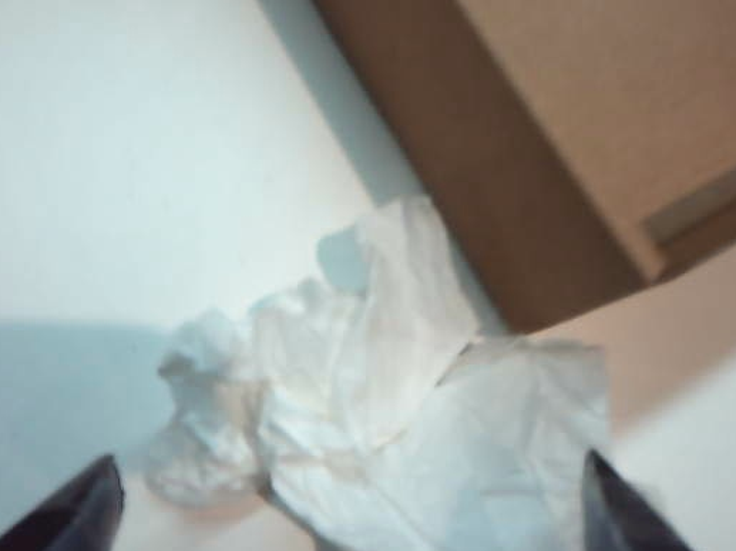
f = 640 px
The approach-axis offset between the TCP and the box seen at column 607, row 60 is 12 centimetres.
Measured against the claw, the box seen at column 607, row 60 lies right.
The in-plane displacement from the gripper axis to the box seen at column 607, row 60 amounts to 6 centimetres right and 3 centimetres up.
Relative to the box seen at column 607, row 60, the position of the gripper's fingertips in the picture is lower.
